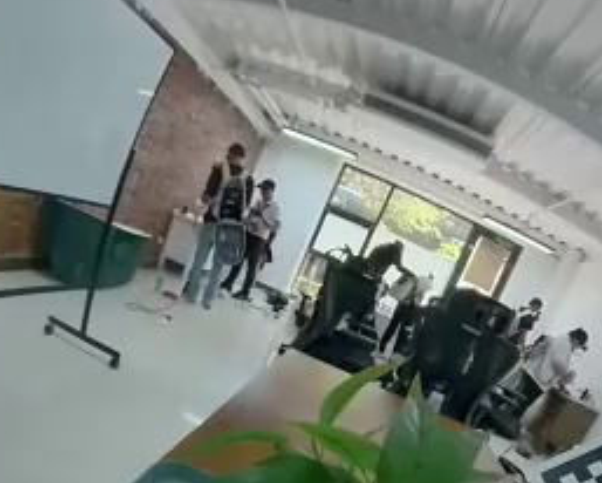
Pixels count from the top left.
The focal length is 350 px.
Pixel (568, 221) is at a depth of 3.806 metres.
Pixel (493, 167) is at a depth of 4.095 metres.
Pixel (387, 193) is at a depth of 4.858 metres.
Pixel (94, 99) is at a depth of 1.602 metres.
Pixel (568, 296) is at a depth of 4.291 metres.
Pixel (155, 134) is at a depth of 3.957 metres.
